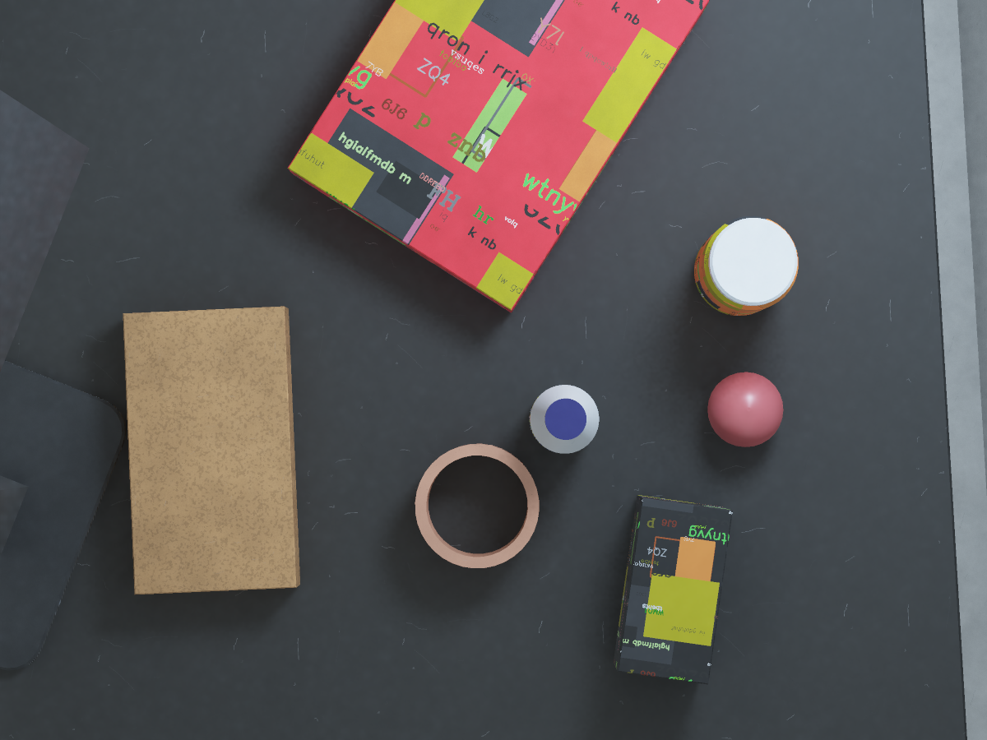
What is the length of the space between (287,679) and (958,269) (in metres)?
1.024

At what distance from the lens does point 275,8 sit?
2.024 meters

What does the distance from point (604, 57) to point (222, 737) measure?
593 mm

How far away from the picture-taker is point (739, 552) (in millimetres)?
2014

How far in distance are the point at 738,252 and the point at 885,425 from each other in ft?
0.712

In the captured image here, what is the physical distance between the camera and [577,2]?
197.0cm

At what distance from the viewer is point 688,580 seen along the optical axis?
6.352ft

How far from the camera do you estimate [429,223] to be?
1967 millimetres

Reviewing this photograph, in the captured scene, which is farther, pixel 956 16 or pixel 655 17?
pixel 956 16

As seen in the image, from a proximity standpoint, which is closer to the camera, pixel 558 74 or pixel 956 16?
pixel 558 74

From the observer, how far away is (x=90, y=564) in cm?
201.6

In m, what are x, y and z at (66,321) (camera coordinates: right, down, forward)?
(-0.328, -0.038, 2.020)

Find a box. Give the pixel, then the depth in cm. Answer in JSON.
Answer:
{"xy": [672, 589], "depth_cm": 193.6}

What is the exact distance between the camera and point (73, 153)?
182.5cm

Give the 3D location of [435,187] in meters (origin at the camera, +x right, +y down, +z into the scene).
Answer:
(-0.043, -0.137, 1.968)

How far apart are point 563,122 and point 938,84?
2.890 ft

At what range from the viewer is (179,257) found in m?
2.021
